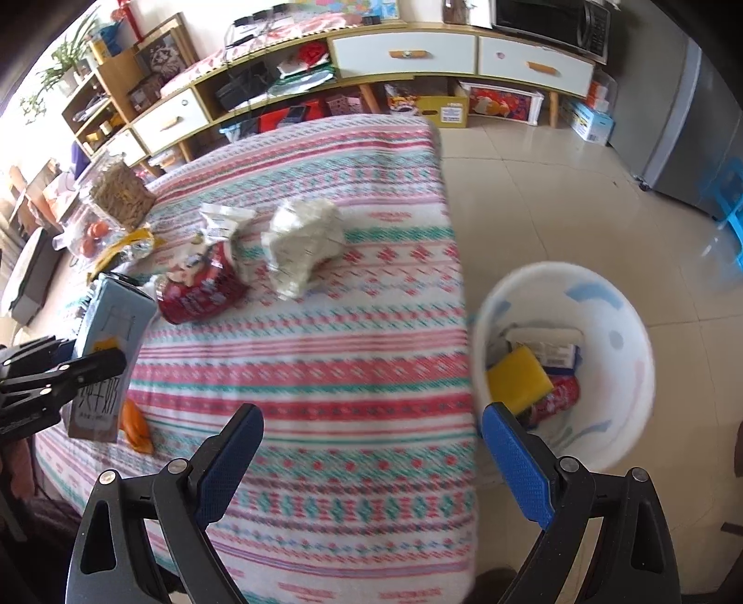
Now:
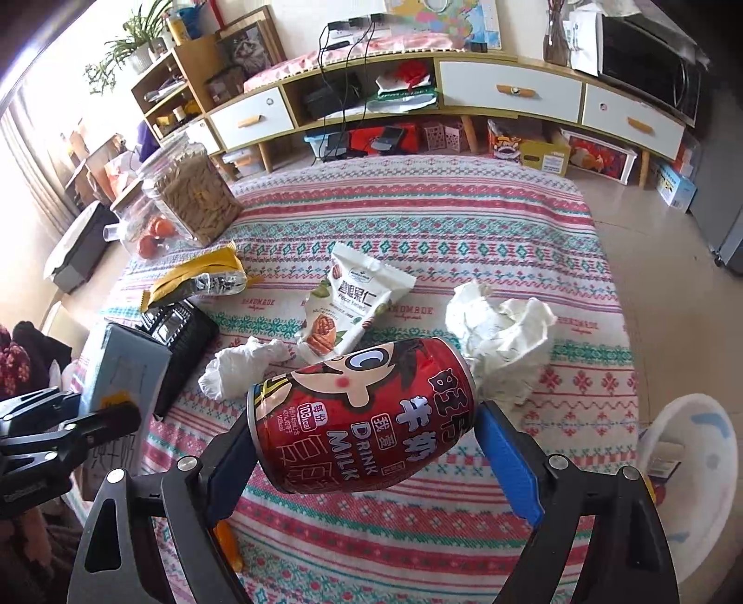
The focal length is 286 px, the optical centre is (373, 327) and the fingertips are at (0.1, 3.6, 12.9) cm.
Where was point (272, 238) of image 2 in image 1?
[175, 214]
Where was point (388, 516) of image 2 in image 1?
[234, 375]
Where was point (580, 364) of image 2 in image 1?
[385, 242]
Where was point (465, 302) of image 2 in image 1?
[278, 215]
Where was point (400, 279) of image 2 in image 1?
[244, 214]
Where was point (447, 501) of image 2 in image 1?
[269, 356]
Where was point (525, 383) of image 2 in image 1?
[305, 250]
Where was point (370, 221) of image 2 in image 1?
[239, 184]
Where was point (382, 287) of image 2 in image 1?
[232, 222]
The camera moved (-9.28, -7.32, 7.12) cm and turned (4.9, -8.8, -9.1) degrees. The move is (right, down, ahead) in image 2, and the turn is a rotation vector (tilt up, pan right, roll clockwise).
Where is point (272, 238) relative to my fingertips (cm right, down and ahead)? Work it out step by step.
In image 1: (175, 214)
Lens distortion: too large to triangulate
Estimated depth ≈ 29.8 cm
Right of the camera ≈ -11.4 cm
Down from the camera ≈ -10.0 cm
Offset = (right, down, depth) − fingertips = (-11.4, -10.0, 29.8) − (0.1, 3.6, 12.9) = (-11.5, -13.6, 16.9) cm
Would closing now pinch that exact spot? no
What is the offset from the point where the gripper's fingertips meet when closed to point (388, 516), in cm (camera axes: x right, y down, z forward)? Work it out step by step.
In image 1: (234, 375)
Lens distortion: too large to triangulate
Estimated depth ≈ 14.5 cm
Right of the camera ≈ 0.9 cm
Down from the camera ≈ 11.3 cm
Offset = (right, down, depth) − fingertips = (0.9, 11.3, 14.5) − (0.1, 3.6, 12.9) = (0.8, 7.7, 1.6) cm
Would closing now pinch that exact spot? no
